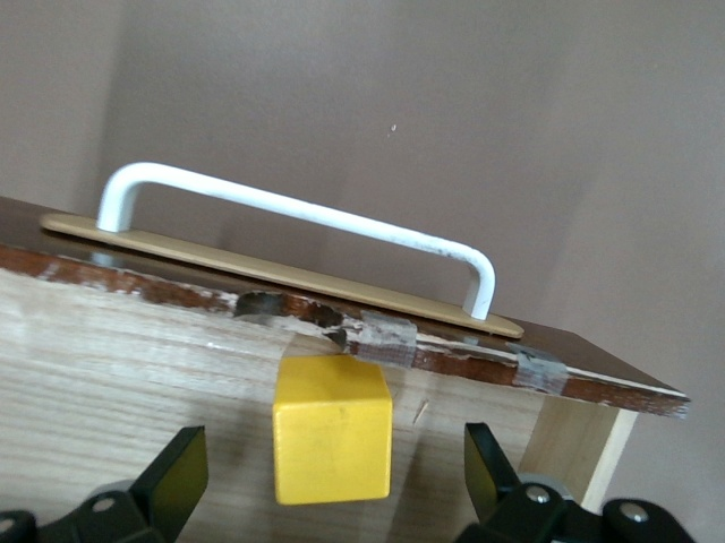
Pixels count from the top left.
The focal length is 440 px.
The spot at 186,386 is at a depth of 22 centimeters.
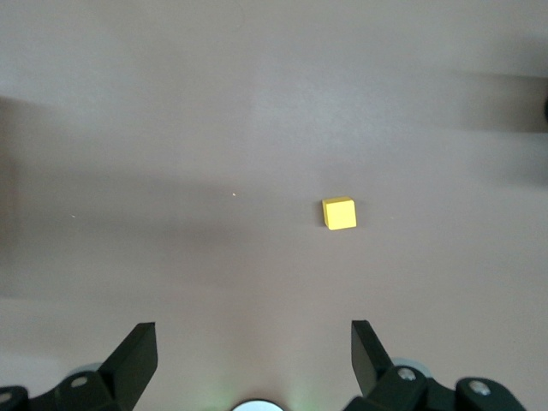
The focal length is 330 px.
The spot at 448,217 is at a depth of 65 centimeters.
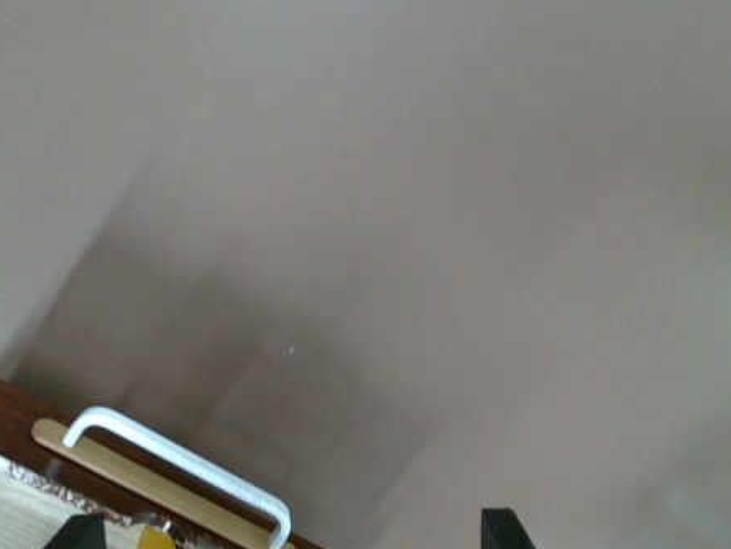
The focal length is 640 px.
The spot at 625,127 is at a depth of 54 centimeters.
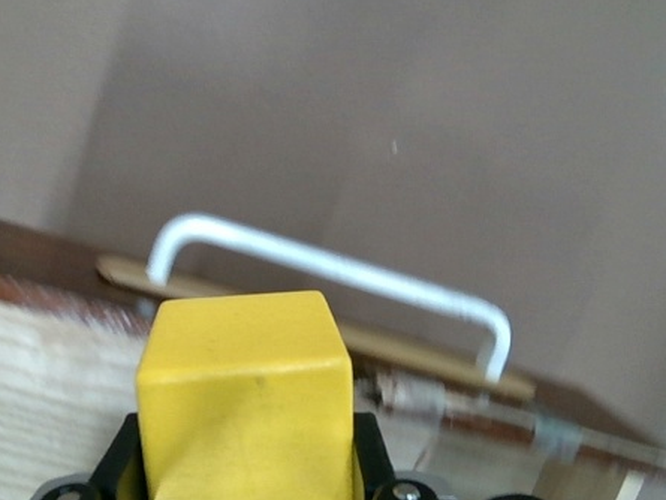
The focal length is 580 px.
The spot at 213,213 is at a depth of 38 centimeters.
